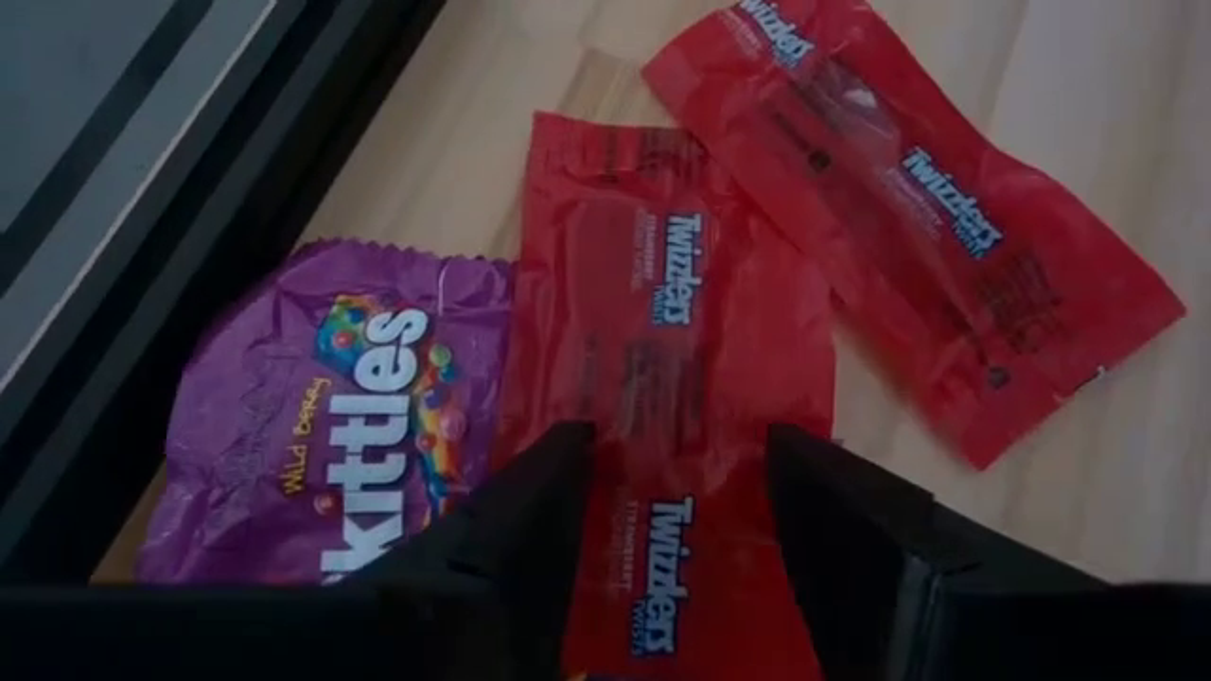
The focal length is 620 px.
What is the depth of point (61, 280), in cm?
11.0
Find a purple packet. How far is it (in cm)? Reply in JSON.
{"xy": [333, 422], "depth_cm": 10.3}
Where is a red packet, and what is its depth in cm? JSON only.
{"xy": [670, 341], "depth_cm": 10.6}
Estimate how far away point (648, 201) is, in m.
0.116
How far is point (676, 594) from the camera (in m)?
0.098
